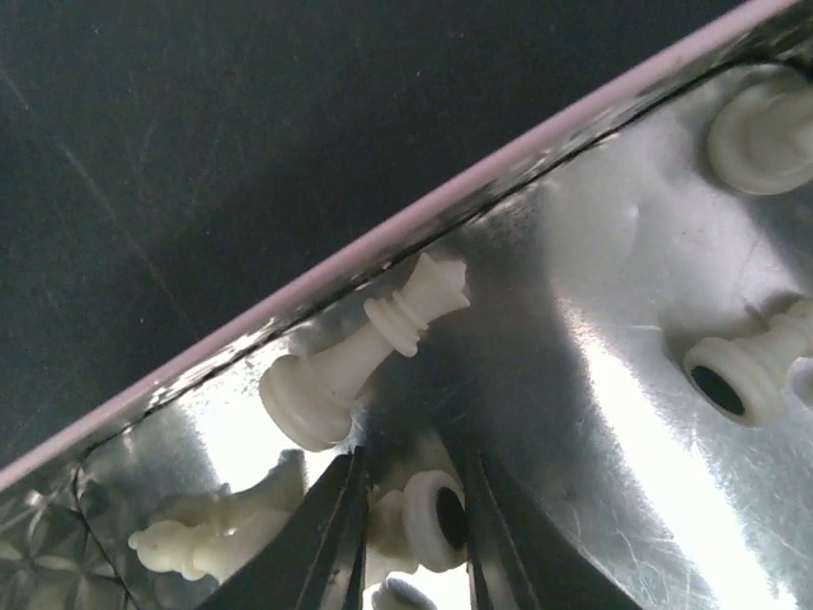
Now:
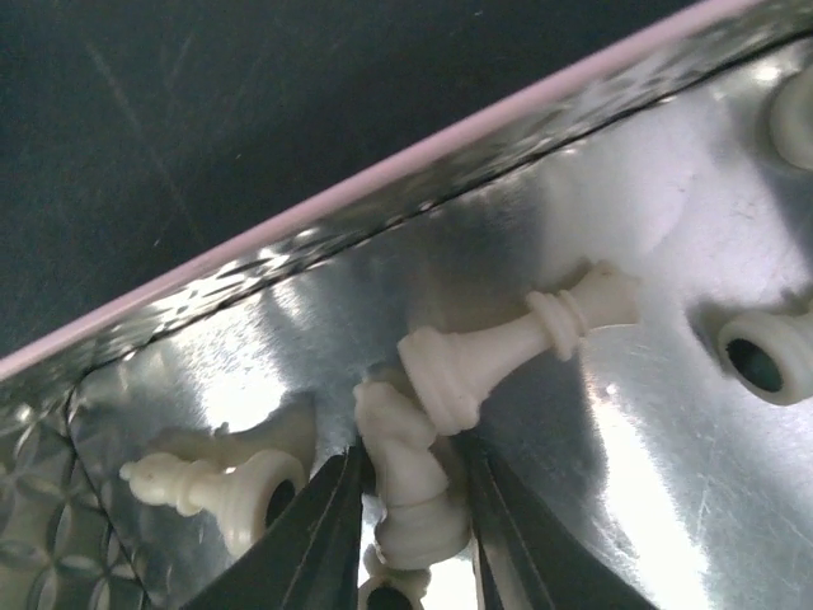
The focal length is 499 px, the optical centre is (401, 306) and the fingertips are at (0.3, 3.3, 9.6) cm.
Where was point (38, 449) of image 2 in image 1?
[50, 528]
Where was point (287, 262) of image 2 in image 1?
[265, 332]
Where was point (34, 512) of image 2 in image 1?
[52, 590]
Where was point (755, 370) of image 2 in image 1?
[720, 394]
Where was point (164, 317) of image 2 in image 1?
[157, 393]
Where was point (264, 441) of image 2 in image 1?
[263, 499]
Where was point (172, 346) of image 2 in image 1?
[166, 418]
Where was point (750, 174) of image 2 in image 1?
[696, 200]
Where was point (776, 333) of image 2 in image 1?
[732, 360]
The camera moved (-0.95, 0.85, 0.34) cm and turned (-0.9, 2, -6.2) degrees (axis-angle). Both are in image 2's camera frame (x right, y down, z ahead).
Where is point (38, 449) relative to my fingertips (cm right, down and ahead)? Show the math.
Same point in image 1: (50, 528)
Lens distortion: small
Corrected for the turn = (50, 528) rotated by (0.9, -2, 6.2) degrees = (3, 484)
Disparity in x = 3 − 38 = -35 px
Pixels from centre = 3 − 401 = -398 px
Depth = (focal length × move right − pixels from centre × move ahead) ÷ disparity = (499 × (-0.95) − (-398) × 0.34) ÷ (-35) = (-474.05 − (-135.32)) ÷ (-35) = -338.73 ÷ (-35) = 9.7 cm
Right of the camera ≈ -7.2 cm
Down from the camera ≈ 2.8 cm
Offset = (right, down, depth) − fingertips = (-7.2, 2.8, 9.7) − (0.3, 3.3, 9.6) = (-7.5, -0.5, 0.1) cm
Is that point where the fingertips would close? no
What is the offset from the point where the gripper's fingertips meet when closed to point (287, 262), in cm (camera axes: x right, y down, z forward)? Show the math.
Same point in image 1: (265, 332)
Lens distortion: small
Corrected for the turn = (265, 332) rotated by (0.9, -2, 6.2) degrees = (245, 308)
Disparity in y = 308 − 262 = 46 px
Pixels from centre = 308 − 306 = 2 px
Depth = (focal length × move down − pixels from centre × move ahead) ÷ disparity = (499 × 0.85 − 2 × 0.34) ÷ 46 = (424.15 − 0.68) ÷ 46 = 423.47 ÷ 46 = 9.2 cm
Right of the camera = (x − centre x) × depth ÷ focal length = (287 − 401) × 9.2 ÷ 499 = -2.1 cm
Down from the camera = (y − centre y) × depth ÷ focal length = (262 − 306) × 9.2 ÷ 499 = -0.8 cm
Offset = (right, down, depth) − fingertips = (-2.1, -0.8, 9.2) − (0.3, 3.3, 9.6) = (-2.4, -4.1, -0.4) cm
Is that point where the fingertips would close? no
